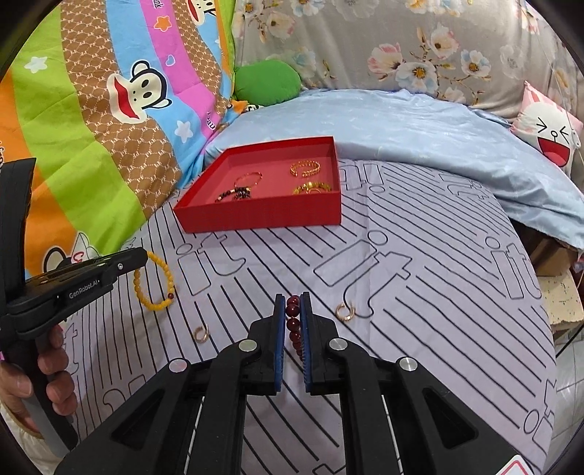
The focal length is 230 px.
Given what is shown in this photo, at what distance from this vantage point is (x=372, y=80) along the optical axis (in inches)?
34.28

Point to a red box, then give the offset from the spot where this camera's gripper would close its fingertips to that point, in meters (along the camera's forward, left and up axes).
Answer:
(263, 216), offset (0.163, 0.040, 0.075)

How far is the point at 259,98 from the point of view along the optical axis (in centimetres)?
87.9

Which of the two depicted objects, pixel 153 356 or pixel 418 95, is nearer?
pixel 153 356

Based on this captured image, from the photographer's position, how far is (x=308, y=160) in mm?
458

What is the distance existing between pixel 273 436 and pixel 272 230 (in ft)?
0.795

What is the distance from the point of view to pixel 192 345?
19.6 centimetres

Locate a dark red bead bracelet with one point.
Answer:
(294, 325)

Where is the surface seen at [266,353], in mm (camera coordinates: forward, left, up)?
(72, 9, -37)

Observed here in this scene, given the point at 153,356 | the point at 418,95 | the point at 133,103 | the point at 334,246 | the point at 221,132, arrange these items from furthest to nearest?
the point at 418,95 → the point at 221,132 → the point at 133,103 → the point at 334,246 → the point at 153,356

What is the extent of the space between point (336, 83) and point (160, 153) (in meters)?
0.989

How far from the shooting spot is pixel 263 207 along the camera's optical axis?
0.924 ft

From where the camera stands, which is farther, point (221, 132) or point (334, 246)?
point (221, 132)

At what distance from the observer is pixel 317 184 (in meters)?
0.368

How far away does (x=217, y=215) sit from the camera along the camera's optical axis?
0.982 ft

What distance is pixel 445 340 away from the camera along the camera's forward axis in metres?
0.157

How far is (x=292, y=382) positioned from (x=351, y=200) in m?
0.263

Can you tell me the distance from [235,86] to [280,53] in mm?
341

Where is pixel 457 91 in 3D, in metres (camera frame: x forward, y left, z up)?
(0.706, -0.834, 0.781)
